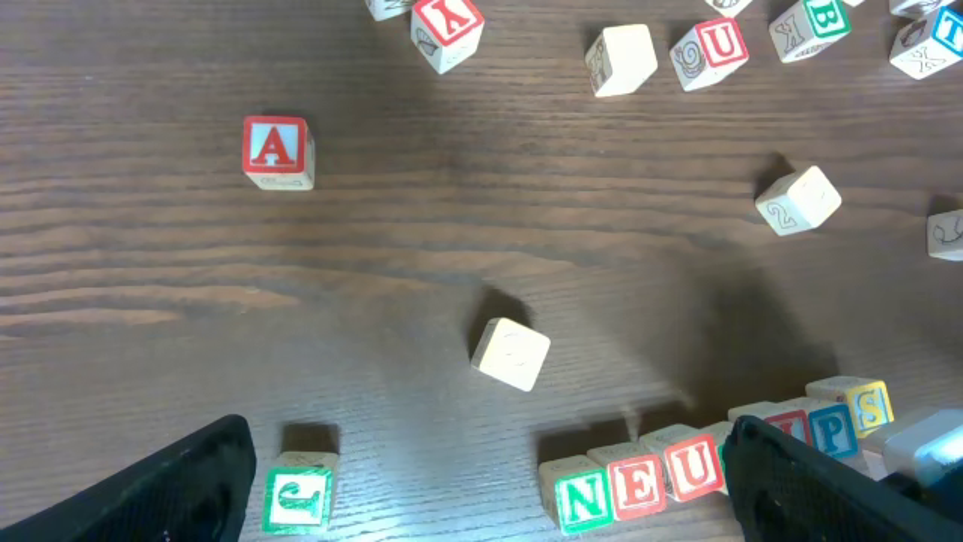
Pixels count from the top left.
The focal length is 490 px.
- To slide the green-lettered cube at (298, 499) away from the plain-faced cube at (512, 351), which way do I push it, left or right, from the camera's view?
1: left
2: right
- 1: left
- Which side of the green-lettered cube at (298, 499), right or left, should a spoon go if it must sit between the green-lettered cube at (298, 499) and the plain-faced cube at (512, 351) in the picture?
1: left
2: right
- 2: right
